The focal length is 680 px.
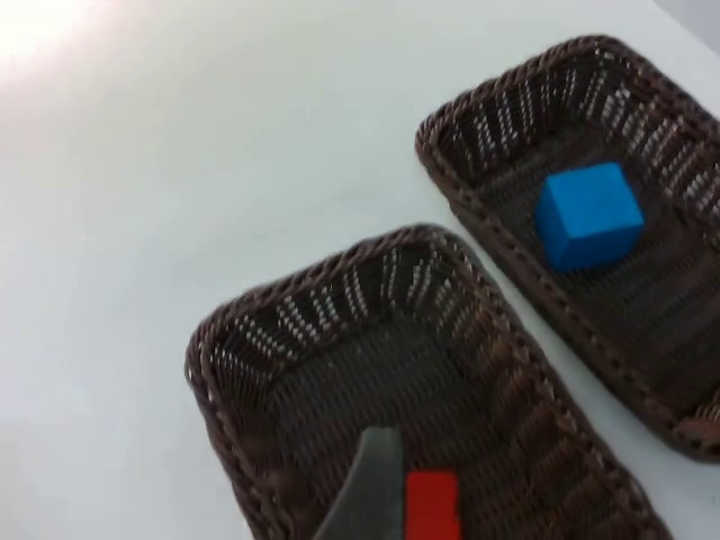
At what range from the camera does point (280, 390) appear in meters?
0.446

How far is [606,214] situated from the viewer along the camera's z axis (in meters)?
0.446

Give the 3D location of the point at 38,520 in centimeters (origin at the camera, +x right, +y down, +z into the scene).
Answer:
(-19.4, 14.0, 42.0)

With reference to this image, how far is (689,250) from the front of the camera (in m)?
0.498

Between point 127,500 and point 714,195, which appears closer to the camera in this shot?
point 127,500

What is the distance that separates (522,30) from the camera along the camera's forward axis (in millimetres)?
616

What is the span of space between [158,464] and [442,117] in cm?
29.8

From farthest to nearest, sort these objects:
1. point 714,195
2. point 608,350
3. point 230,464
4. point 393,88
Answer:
point 393,88, point 714,195, point 608,350, point 230,464

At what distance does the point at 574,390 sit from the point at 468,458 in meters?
0.090

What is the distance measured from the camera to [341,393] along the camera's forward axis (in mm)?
447

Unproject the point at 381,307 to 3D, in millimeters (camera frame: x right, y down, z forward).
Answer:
(16, 13, 468)

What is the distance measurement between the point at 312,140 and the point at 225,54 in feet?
0.392

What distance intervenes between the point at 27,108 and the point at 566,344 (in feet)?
1.516

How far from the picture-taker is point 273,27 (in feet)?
2.009

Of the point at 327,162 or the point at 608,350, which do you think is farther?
the point at 327,162

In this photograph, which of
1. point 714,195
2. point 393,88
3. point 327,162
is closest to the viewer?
point 714,195

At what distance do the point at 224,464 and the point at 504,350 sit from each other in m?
0.178

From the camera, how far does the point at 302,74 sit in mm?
588

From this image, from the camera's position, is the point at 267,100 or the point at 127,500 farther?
the point at 267,100

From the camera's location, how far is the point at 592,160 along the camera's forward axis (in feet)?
1.743

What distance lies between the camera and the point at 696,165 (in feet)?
1.614

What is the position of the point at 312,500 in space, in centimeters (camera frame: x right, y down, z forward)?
(-2.8, 12.8, 41.7)

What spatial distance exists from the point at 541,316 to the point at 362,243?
0.141 metres
